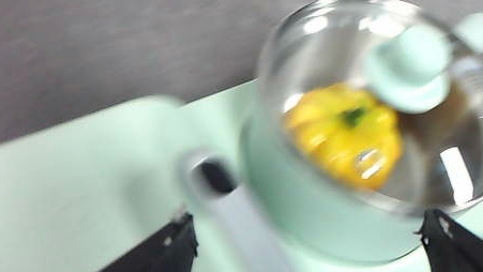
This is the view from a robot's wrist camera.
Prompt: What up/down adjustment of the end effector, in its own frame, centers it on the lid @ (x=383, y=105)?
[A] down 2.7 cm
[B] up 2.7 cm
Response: [A] down 2.7 cm

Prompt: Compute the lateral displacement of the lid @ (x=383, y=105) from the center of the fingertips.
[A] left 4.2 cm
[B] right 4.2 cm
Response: [B] right 4.2 cm

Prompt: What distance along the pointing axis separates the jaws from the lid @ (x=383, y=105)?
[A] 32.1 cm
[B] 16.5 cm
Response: [B] 16.5 cm

